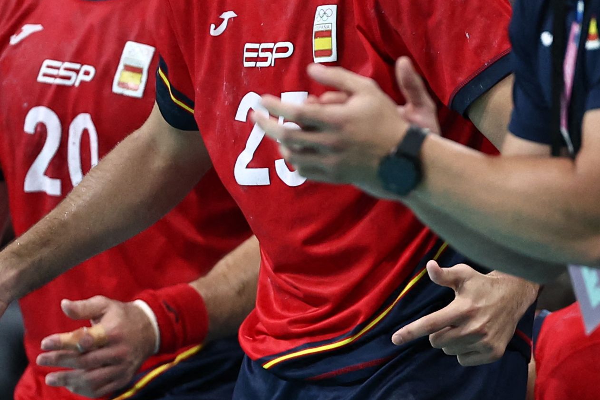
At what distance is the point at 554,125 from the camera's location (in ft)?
20.1

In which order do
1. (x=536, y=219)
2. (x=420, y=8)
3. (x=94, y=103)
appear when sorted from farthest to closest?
1. (x=94, y=103)
2. (x=420, y=8)
3. (x=536, y=219)

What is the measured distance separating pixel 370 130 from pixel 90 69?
3.99 metres

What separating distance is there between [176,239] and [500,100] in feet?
7.12

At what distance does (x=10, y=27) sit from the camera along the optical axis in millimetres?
9757

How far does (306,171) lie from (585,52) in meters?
0.58

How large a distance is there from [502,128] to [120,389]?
6.98 ft

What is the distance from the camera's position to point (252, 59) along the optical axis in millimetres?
8044

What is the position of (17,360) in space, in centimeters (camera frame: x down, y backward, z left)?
(82, -1702, 143)

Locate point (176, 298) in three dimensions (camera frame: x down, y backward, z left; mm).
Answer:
(259, -8809, 326)

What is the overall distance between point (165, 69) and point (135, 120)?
2.01 feet

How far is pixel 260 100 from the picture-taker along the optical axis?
5875mm

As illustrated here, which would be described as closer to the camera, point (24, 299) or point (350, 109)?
point (350, 109)

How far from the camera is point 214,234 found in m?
9.36

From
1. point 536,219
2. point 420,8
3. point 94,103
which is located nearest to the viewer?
point 536,219

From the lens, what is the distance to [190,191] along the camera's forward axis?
9.06 metres

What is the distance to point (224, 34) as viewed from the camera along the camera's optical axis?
26.8ft

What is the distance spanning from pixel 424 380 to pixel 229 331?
1489mm

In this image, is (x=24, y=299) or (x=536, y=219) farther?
(x=24, y=299)

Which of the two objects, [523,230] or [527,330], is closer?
[523,230]

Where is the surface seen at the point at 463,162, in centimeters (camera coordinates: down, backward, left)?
(-6, -552, -27)

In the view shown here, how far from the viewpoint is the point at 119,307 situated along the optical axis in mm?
8421

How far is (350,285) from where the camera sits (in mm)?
7774
